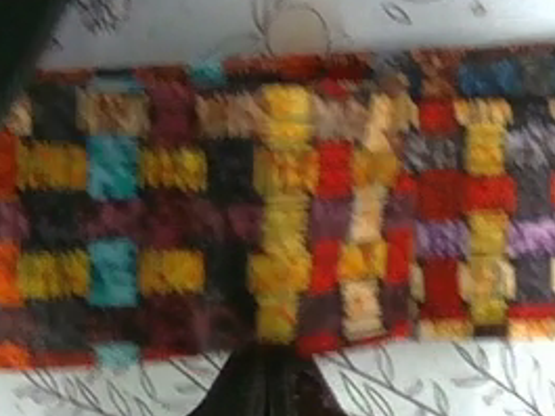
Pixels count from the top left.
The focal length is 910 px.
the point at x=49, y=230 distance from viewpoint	127 mm.
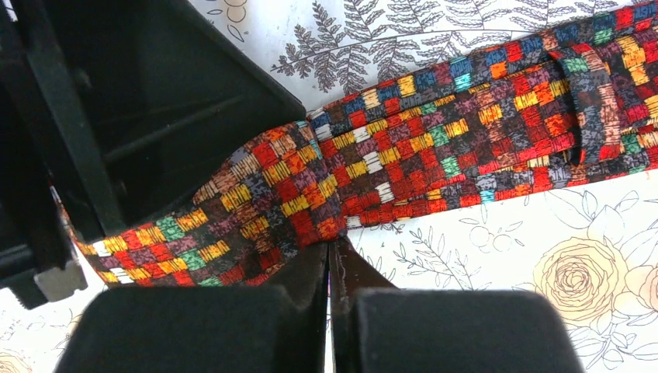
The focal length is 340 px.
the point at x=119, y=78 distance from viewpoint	82 mm.
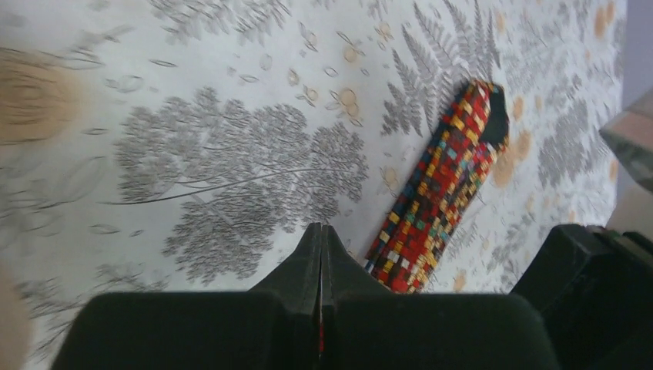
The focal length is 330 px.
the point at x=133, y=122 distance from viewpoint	128 mm.
